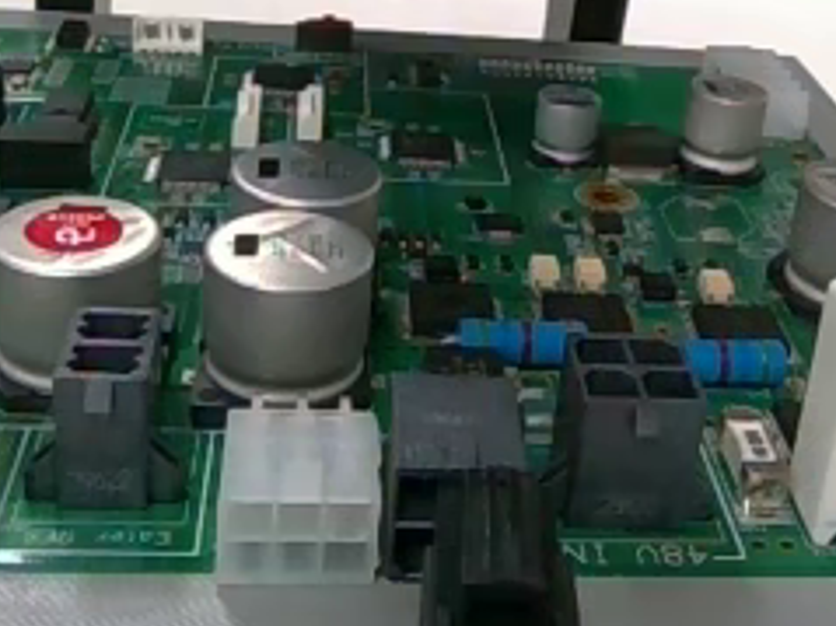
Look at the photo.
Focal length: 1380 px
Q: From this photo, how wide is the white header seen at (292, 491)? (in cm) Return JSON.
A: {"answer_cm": 1.4}
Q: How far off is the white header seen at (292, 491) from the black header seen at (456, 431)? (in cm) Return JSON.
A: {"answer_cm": 1.7}
